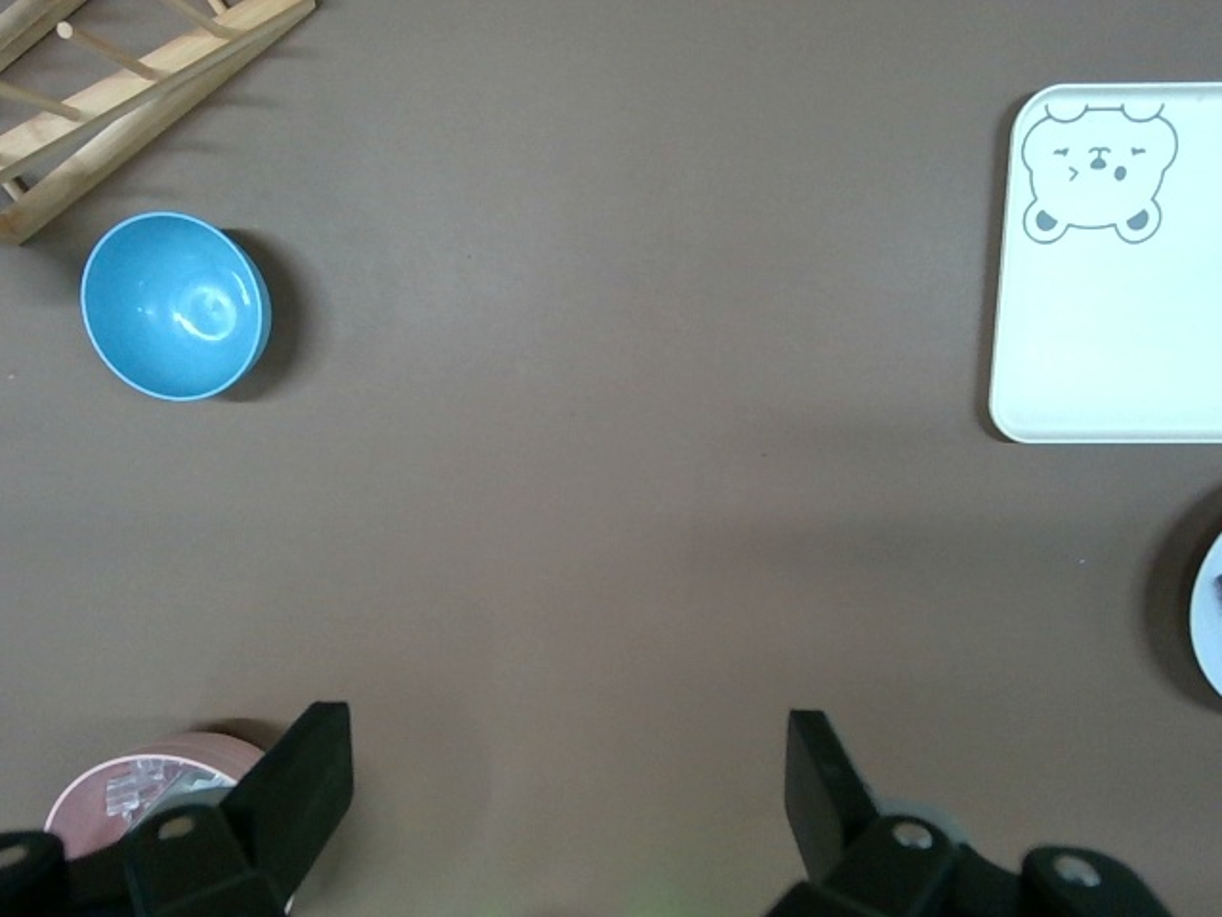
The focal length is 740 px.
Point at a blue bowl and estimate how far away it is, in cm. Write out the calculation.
Location: (176, 306)
Opposite edges: (111, 369), (235, 244)
Span in the image = sqrt((235 - 111)^2 + (369 - 244)^2) = 176 px
Real span: about 13.2 cm
Depth = focal length * real span / span in the image = 740 * 13.2 / 176 = 55.5 cm
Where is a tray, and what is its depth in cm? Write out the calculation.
Location: (1110, 297)
Opposite edges: (1106, 86), (1106, 440)
Span in the image = 440 - 86 = 354 px
Real span: about 26.6 cm
Depth = focal length * real span / span in the image = 740 * 26.6 / 354 = 55.6 cm
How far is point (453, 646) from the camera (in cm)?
63.1
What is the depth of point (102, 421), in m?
0.604
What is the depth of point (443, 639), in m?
0.631
